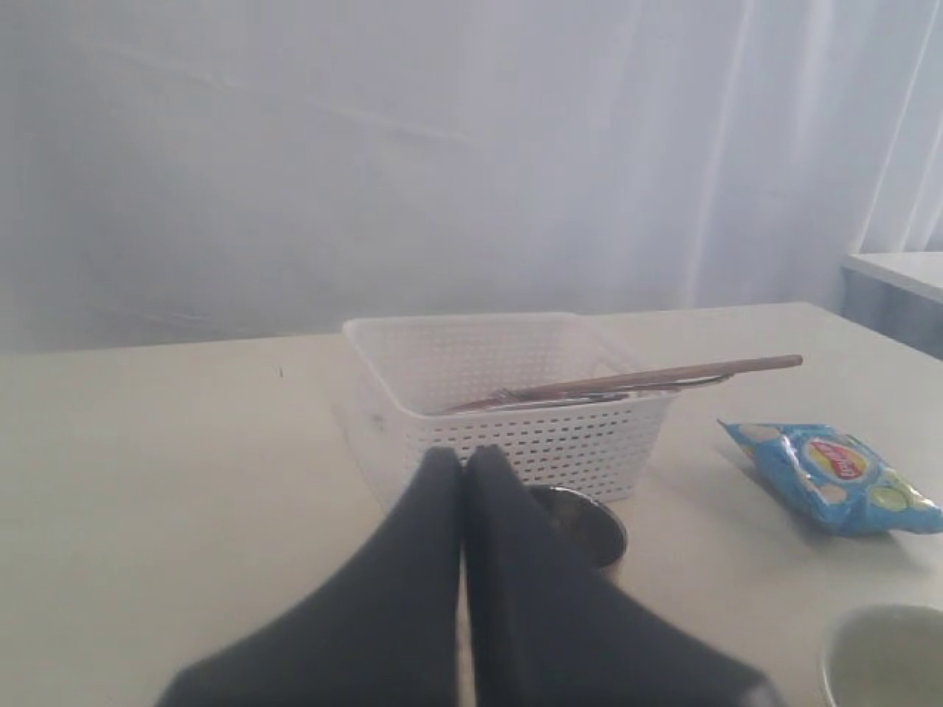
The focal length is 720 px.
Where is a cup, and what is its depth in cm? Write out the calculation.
Location: (590, 523)
Edge pixels: (554, 487), (622, 558)
Size in pixels = √((622 - 554)² + (558 - 487)²) = 98 px
Physical size ≈ 5.3 cm
Depth = focal length × physical size / size in pixels = 720 × 5.3 / 98 = 38.9 cm
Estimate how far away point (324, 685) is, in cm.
5.3
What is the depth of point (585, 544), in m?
0.383
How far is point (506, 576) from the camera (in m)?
0.077
